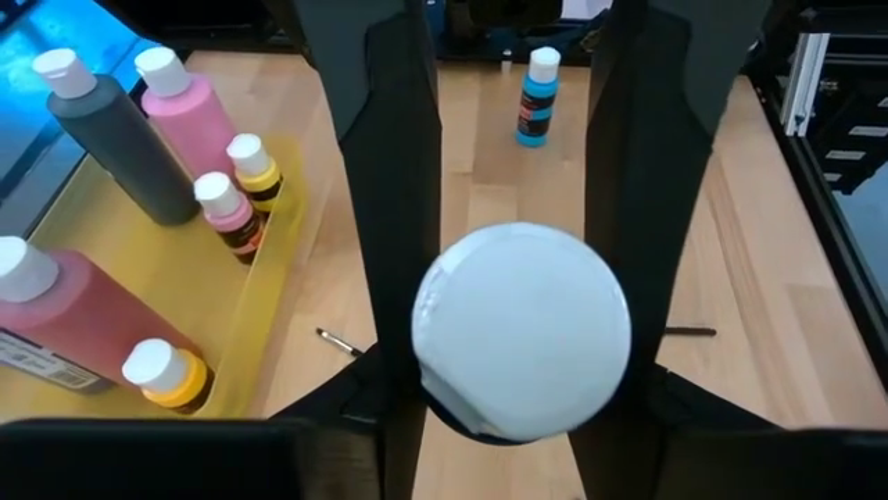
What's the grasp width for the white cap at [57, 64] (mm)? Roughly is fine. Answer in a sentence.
The real width of the white cap at [57, 64] is roughly 26 mm.
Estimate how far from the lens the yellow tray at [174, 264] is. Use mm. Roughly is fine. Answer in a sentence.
From the viewpoint of this photo, the yellow tray at [174, 264] is 422 mm away.
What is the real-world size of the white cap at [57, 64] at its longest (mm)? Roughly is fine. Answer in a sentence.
Tip to tip, the white cap at [57, 64] measures about 43 mm.
